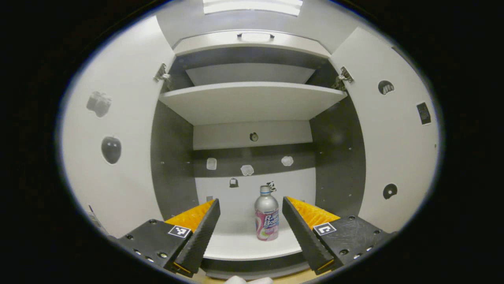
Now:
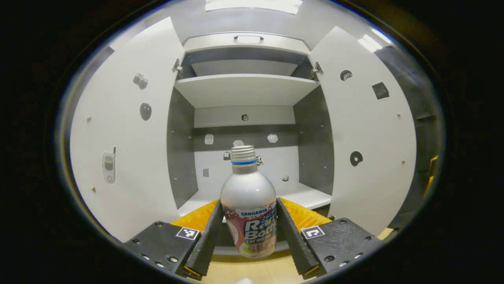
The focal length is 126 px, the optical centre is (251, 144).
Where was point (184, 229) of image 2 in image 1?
on the gripper
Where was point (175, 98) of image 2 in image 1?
[163, 115]
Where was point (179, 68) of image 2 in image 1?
[166, 76]
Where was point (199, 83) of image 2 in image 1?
[193, 95]
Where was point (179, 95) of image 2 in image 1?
[169, 111]
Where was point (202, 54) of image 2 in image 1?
[198, 57]
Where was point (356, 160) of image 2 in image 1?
[390, 193]
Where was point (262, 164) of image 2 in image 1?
[275, 190]
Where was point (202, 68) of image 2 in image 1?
[199, 75]
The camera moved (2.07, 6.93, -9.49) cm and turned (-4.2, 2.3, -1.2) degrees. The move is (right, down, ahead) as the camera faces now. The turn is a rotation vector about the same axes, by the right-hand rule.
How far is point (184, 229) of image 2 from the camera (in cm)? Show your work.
In image 1: it moves with the camera, so can't triangulate
Depth ≈ 6.6 cm
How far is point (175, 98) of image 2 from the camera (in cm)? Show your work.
In image 1: (163, 115)
Lens distortion: too large to triangulate
Depth ≈ 31.9 cm
